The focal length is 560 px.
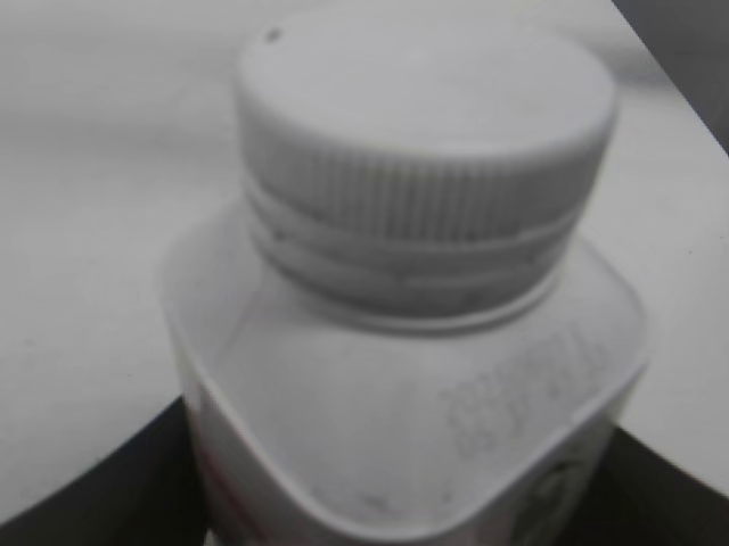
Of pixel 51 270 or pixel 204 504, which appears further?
pixel 51 270

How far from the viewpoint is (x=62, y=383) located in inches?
6.17

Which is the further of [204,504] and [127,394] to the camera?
[127,394]

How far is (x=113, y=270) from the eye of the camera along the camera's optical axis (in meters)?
0.194

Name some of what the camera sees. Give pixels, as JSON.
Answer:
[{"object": "cap", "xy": [422, 126]}, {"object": "bottle", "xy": [422, 422]}]

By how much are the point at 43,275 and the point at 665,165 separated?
27.1cm

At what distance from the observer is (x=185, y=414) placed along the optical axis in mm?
101

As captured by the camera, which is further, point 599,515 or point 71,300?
point 71,300

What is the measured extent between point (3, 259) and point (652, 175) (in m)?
0.270

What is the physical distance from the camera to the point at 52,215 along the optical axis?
213 millimetres

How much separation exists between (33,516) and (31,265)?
141 millimetres

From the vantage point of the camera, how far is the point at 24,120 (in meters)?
0.267

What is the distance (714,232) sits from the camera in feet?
0.772

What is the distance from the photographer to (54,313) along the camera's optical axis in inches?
6.93

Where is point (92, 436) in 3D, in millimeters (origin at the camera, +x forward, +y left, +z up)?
(145, 70, -47)

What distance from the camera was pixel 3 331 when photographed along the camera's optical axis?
16.9cm

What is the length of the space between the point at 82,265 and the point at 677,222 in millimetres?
234

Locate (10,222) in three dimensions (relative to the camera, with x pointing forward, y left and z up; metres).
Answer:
(0.207, 0.129, 0.012)
